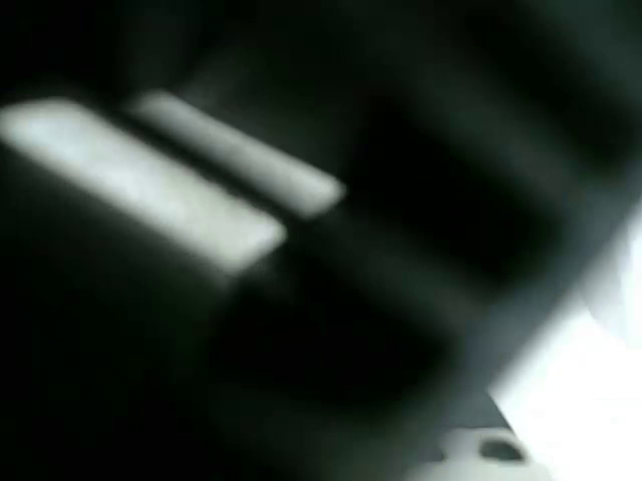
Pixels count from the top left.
Q1. depth of point <635, 443>
A1. roughly 145 millimeters

Q2. Need depth of point <638, 402> from the camera.
A2. roughly 141 millimeters

Q3. Quick check: how far is point <638, 402> from point <635, 443>?
A3. roughly 16 millimeters

